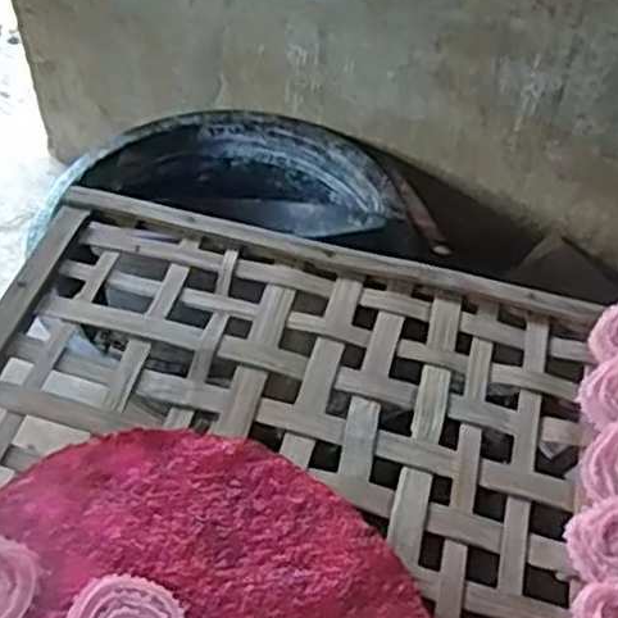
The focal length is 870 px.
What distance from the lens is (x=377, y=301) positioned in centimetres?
70.3

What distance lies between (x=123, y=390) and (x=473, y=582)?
28.3cm

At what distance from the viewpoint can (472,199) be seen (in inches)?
68.11

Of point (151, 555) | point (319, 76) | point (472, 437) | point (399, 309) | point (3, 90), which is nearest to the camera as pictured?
point (151, 555)

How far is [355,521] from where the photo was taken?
585mm

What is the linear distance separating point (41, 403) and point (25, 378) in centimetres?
3.1

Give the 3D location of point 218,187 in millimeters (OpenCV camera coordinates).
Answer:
(-182, -243, 1766)

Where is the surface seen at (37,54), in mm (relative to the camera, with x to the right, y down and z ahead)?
(-549, -515, 1776)

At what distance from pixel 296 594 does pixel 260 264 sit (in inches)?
10.95

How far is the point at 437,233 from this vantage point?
5.852ft

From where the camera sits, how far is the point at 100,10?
1.66 m

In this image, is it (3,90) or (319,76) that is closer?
(319,76)

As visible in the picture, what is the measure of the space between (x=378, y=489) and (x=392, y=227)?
35.45 inches

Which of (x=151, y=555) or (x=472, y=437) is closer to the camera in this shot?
(x=151, y=555)

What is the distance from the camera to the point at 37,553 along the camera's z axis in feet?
1.85

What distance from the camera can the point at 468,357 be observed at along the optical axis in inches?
26.64

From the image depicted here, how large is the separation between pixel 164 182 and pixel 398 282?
111.7cm

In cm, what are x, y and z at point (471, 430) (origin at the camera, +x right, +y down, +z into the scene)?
(11.7, 8.8, 63.6)

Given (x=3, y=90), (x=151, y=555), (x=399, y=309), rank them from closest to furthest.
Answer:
(x=151, y=555), (x=399, y=309), (x=3, y=90)

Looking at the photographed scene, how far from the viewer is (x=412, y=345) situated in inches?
26.76

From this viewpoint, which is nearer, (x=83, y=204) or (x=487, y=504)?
(x=487, y=504)

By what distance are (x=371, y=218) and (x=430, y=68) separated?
0.922 ft

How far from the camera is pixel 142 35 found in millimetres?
1665
